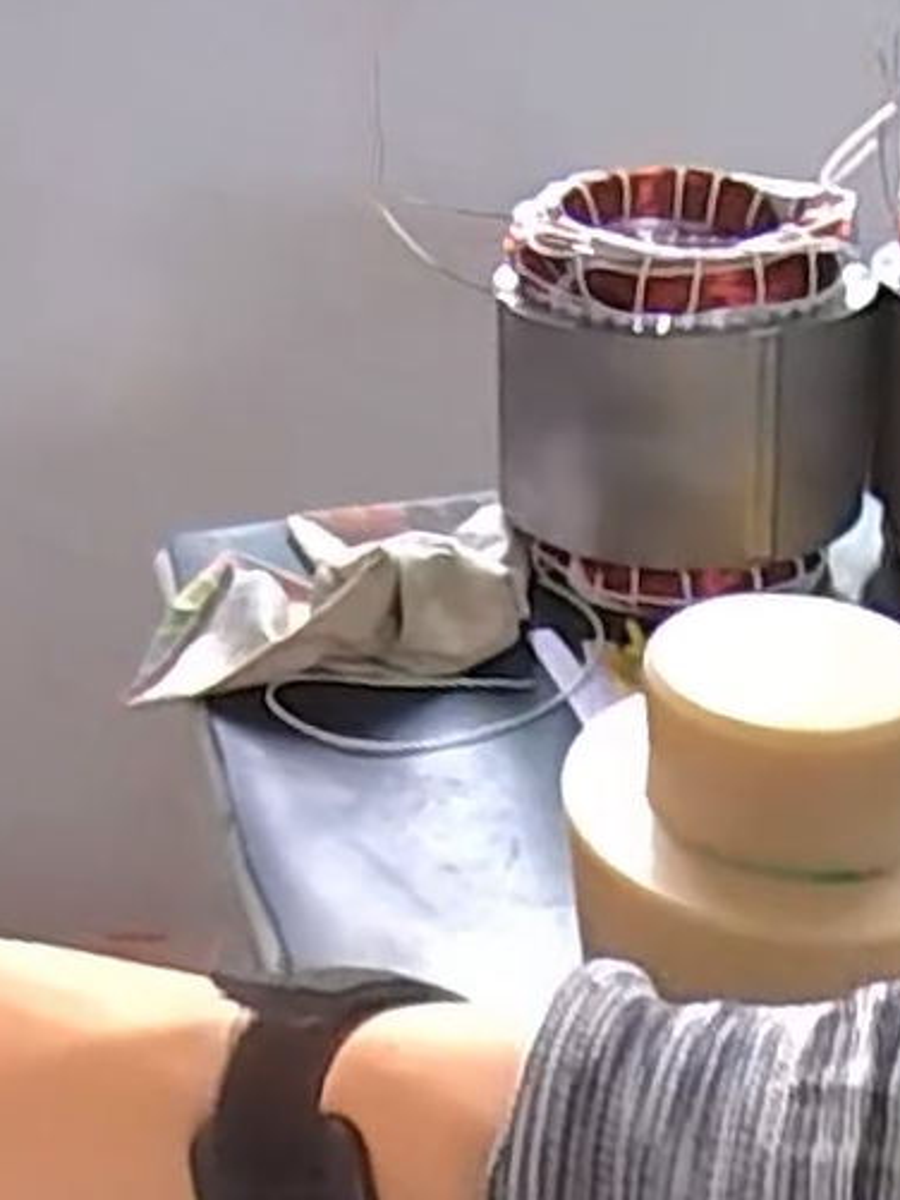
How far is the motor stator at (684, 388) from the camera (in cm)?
71.1
